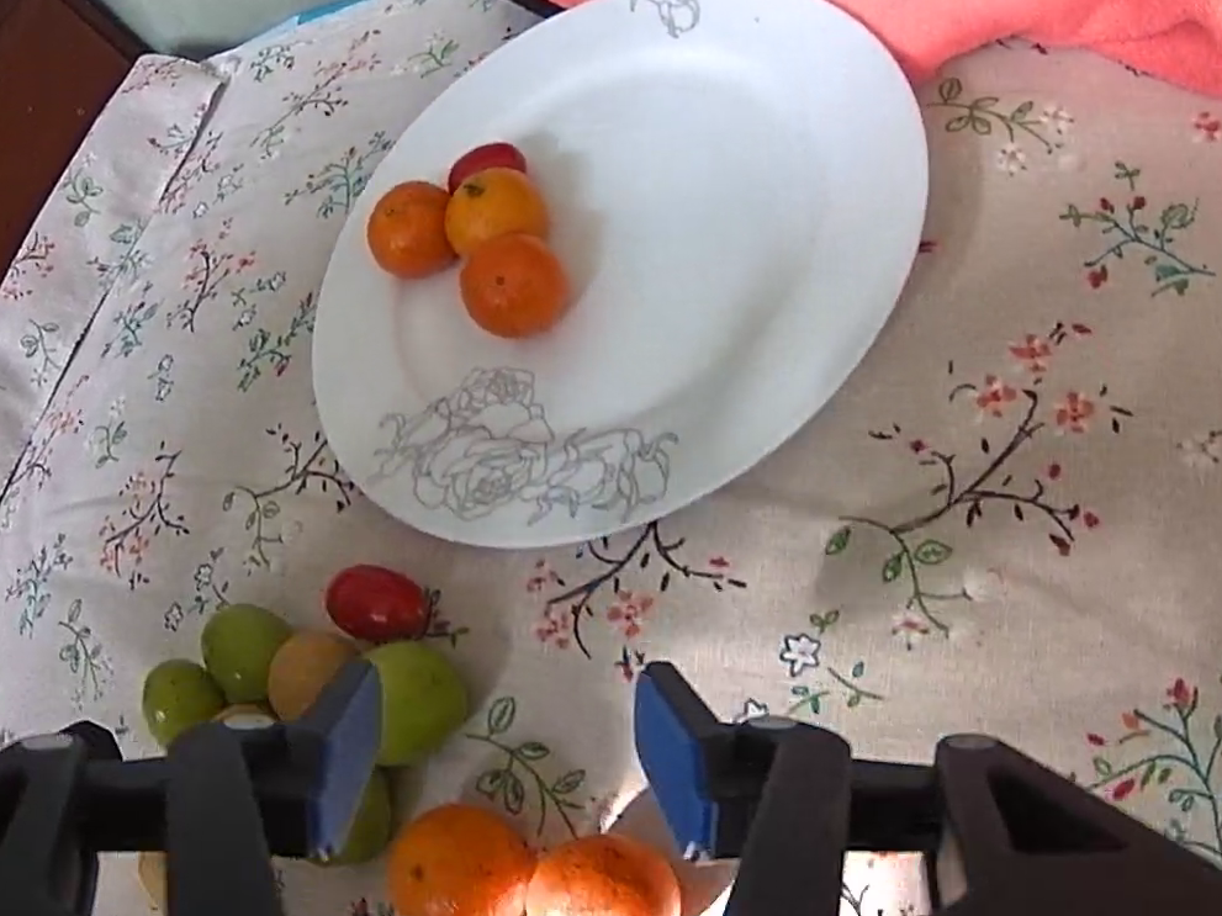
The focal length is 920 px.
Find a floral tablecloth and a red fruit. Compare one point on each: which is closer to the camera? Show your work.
Floral tablecloth: pixel (1067, 427), depth ≈ 18.1 cm
Red fruit: pixel (488, 159), depth ≈ 28.5 cm
Compare the depths: 18.1 < 28.5
Closer to the camera: floral tablecloth
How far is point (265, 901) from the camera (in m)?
0.06
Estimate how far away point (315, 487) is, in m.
0.29
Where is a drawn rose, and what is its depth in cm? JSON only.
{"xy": [488, 458], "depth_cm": 24.9}
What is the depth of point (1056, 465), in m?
0.18
